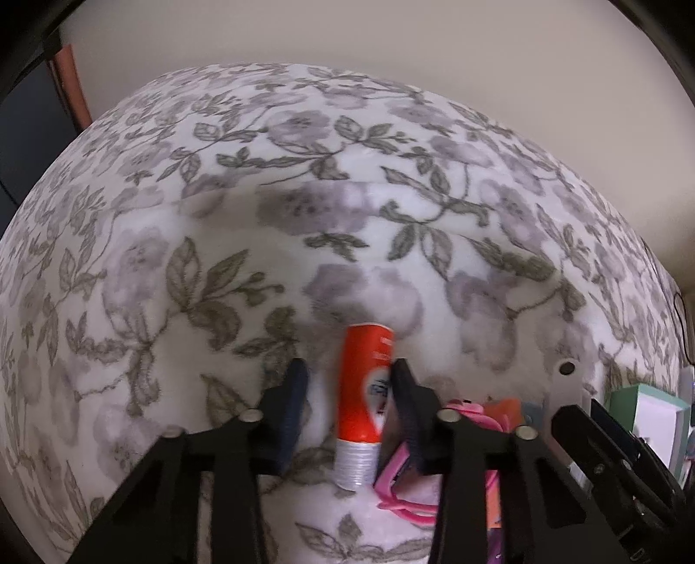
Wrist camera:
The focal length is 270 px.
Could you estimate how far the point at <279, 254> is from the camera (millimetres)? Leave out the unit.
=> 150
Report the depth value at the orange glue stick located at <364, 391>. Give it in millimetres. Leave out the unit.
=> 107
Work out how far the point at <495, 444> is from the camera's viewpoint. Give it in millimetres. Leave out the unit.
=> 63
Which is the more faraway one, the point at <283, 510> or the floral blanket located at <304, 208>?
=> floral blanket located at <304, 208>
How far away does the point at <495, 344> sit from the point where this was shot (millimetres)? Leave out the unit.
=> 139
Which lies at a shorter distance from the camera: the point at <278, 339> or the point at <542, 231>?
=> point at <278, 339>
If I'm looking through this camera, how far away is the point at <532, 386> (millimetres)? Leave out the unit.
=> 129
